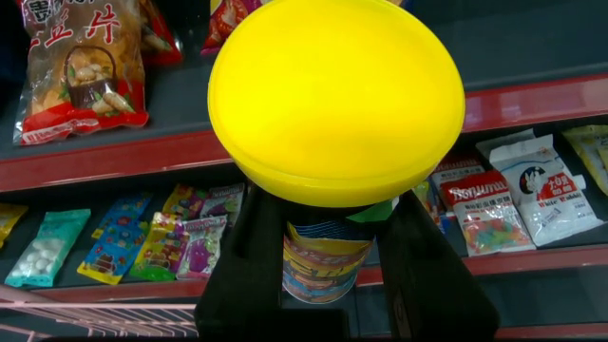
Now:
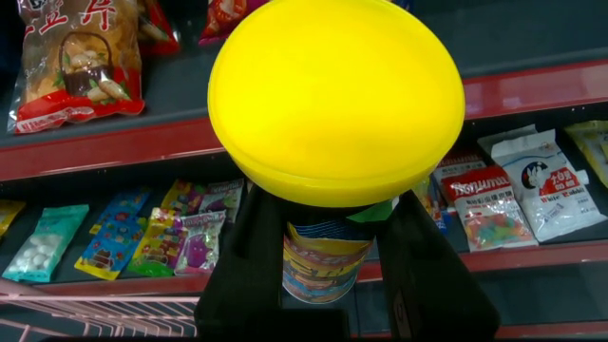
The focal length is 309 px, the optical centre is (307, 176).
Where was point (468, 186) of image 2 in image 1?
[467, 191]
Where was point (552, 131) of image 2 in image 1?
[550, 136]
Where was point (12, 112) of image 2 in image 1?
[19, 124]
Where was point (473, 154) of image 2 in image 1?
[472, 159]
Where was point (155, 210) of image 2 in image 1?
[156, 214]
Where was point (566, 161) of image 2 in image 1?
[563, 166]
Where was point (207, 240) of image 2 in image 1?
[209, 245]
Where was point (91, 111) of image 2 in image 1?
[96, 123]
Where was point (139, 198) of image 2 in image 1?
[140, 202]
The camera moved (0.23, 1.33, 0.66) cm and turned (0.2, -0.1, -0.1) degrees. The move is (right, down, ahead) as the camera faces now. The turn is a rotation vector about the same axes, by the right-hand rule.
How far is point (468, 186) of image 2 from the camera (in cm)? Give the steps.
Same point in image 1: (467, 191)
Lens distortion: small
Corrected for the turn = (467, 191) rotated by (-0.2, 0.1, 0.1) degrees = (468, 192)
Disparity in y = 192 - 186 = 6 px, too small to triangulate
Depth ~ 64.4 cm
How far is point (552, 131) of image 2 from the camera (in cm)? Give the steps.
Same point in image 1: (550, 136)
Lens distortion: small
Corrected for the turn = (550, 136) rotated by (-0.2, 0.1, 0.1) degrees = (551, 137)
Disparity in y = 137 - 131 = 6 px, too small to triangulate
Depth ~ 65.9 cm
